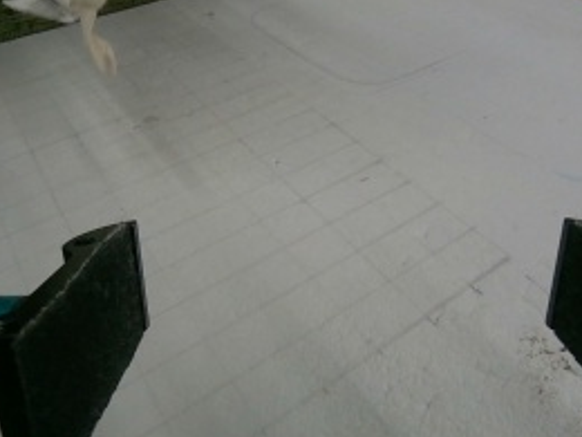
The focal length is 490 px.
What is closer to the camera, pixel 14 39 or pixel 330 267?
pixel 330 267

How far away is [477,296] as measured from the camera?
0.18 m

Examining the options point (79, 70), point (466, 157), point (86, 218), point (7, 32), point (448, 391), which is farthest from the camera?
point (7, 32)

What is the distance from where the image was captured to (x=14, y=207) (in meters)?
0.23

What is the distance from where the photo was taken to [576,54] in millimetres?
314

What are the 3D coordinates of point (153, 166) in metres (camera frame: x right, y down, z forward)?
(-0.069, -0.026, 0.245)

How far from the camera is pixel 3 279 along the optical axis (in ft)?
0.65

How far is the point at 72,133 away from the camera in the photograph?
0.883 ft

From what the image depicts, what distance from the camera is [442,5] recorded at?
37.8 centimetres

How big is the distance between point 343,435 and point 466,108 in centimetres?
19.8

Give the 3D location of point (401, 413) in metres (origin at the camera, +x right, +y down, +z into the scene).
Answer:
(0.035, 0.061, 0.152)

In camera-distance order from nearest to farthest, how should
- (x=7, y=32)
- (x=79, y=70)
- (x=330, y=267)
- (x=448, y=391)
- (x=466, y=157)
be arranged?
1. (x=448, y=391)
2. (x=330, y=267)
3. (x=466, y=157)
4. (x=79, y=70)
5. (x=7, y=32)

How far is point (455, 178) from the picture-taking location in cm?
23.1

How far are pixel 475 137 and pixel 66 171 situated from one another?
0.690 feet

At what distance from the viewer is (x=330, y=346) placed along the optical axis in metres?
0.17

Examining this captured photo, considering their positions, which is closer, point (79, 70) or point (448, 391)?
point (448, 391)

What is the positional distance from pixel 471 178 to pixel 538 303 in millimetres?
72

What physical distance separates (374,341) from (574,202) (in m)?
0.12

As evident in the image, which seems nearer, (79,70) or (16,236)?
(16,236)

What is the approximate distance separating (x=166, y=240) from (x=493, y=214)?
0.14 m

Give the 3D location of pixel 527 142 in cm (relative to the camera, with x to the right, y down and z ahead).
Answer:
(12.2, -3.9, 25.0)

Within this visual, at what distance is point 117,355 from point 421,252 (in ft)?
0.46

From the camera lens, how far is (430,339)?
17.0cm
